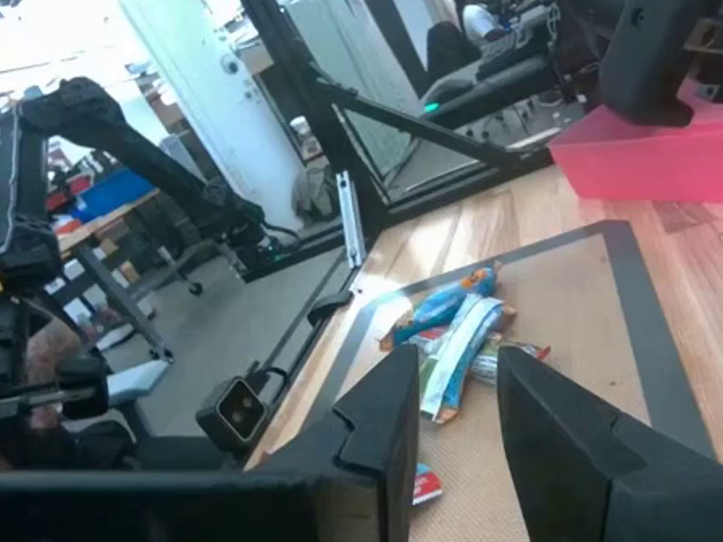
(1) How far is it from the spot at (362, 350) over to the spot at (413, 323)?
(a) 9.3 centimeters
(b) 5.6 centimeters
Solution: a
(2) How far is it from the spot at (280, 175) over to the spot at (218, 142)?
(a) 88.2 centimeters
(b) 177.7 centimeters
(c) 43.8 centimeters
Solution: c
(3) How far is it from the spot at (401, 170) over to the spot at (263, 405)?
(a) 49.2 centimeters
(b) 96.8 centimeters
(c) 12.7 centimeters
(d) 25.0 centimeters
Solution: a
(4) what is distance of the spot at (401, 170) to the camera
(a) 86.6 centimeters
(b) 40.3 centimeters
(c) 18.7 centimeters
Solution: a
